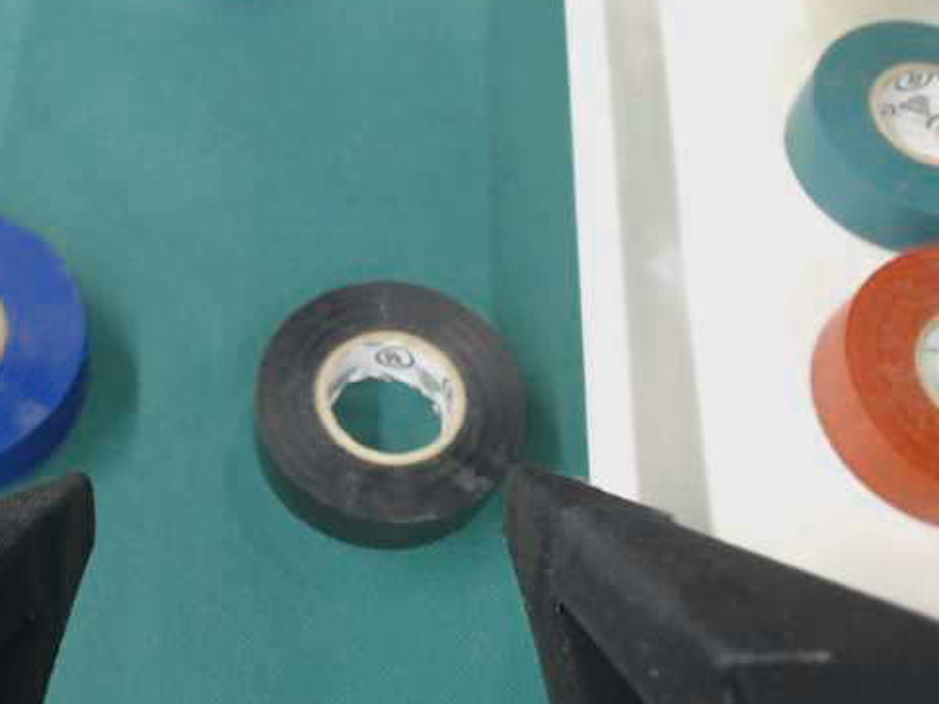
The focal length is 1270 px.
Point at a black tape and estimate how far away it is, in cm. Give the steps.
Position in the image: (365, 502)
Edge pixels: (256, 415), (523, 415)
Size in pixels = 523 − 256 = 267 px
Physical size ≈ 6.5 cm
Depth = focal length × physical size / size in pixels = 1270 × 6.5 / 267 = 30.9 cm
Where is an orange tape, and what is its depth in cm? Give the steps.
Position in the image: (875, 406)
Edge pixels: (813, 385), (924, 385)
Size in pixels = 924 − 813 = 111 px
Physical size ≈ 2.6 cm
Depth = focal length × physical size / size in pixels = 1270 × 2.6 / 111 = 29.7 cm
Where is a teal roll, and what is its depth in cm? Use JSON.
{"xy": [863, 121], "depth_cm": 34.8}
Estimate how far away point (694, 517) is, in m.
0.315
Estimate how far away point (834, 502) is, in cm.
32.0
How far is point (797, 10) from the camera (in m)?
0.391
